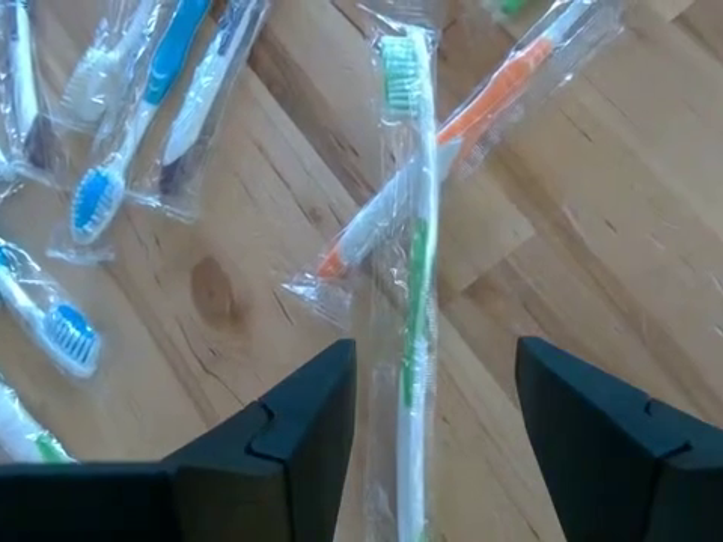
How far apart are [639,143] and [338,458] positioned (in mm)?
149

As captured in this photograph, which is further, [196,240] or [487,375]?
[196,240]

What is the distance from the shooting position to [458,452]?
0.521ft

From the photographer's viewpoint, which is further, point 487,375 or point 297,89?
point 297,89

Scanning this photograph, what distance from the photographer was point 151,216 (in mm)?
206

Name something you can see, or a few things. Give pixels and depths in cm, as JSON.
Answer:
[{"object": "green-and-white toothbrush", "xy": [411, 258], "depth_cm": 16.9}]

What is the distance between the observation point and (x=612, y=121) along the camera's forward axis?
166 millimetres

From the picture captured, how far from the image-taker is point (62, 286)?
0.21 metres

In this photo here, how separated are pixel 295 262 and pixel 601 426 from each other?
0.14 metres

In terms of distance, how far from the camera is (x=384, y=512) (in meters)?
0.16

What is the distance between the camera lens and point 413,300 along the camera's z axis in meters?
0.17

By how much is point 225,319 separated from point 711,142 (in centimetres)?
18.5

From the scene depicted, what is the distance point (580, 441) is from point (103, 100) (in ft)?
0.75

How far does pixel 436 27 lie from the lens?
7.50 inches

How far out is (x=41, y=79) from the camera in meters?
0.23

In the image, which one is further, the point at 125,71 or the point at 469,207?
the point at 125,71

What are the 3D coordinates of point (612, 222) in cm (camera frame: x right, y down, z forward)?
(8.6, -1.7, 16.0)

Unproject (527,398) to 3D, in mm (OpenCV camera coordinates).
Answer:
(33, 25, 95)
